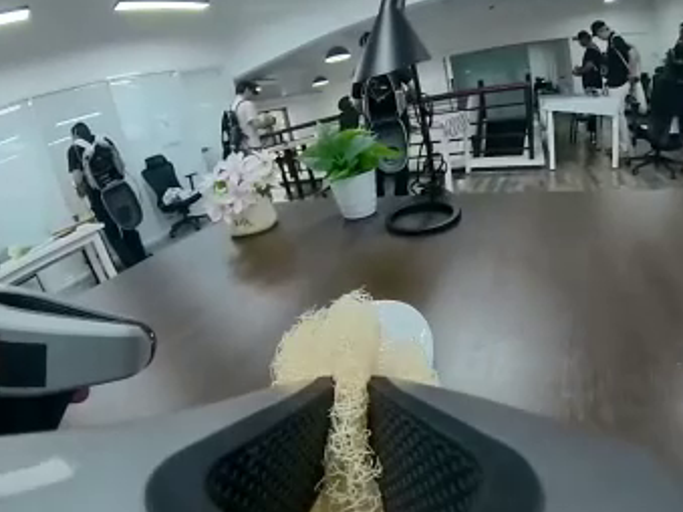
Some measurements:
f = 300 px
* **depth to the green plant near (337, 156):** 61 centimetres.
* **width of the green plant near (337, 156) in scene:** 12 centimetres.
